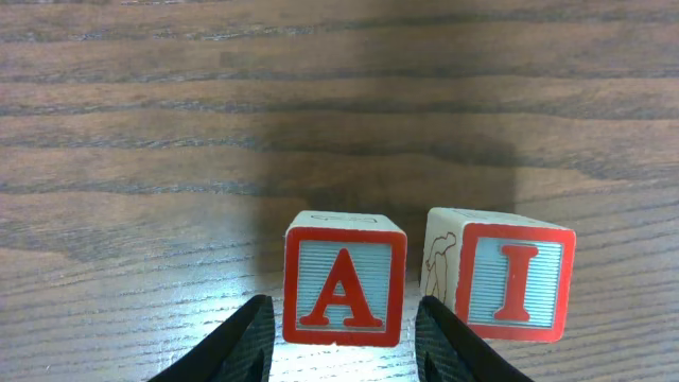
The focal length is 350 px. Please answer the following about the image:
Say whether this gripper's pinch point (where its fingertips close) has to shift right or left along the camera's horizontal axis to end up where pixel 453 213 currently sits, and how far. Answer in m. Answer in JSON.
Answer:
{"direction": "right", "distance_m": 0.034}

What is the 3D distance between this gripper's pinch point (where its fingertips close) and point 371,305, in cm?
1.4

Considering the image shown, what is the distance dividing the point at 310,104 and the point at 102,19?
0.233 ft

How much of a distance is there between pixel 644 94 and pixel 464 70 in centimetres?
6.3

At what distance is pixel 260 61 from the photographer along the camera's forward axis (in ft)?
0.364

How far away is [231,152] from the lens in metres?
0.112

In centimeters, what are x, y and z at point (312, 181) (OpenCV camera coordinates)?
(-1.0, -0.3, 11.4)

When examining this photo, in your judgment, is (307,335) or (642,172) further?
(642,172)

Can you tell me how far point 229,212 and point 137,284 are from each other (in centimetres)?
3.9

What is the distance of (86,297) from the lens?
0.373ft

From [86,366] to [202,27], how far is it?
119 millimetres

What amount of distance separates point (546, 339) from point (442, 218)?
4.0 cm

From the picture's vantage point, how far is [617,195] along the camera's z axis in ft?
0.388

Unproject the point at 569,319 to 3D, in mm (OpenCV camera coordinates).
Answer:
(80, 45, 120)

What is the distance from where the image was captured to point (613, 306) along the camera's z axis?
0.121 metres

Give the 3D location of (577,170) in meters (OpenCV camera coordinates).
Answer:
(0.081, -0.007, 0.117)

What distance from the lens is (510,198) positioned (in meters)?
0.117

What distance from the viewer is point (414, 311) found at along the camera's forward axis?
0.387 ft

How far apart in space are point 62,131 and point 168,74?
0.039 metres

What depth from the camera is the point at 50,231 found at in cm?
11.2

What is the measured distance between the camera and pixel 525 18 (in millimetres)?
113

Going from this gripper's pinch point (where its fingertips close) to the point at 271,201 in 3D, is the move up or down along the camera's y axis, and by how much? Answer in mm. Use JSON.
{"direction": "up", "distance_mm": 31}

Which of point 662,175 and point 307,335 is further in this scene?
point 662,175

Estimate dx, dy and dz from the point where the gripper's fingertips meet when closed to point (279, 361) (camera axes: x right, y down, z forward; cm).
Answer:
(-2.0, 2.4, 2.2)

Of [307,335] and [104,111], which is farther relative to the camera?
[104,111]
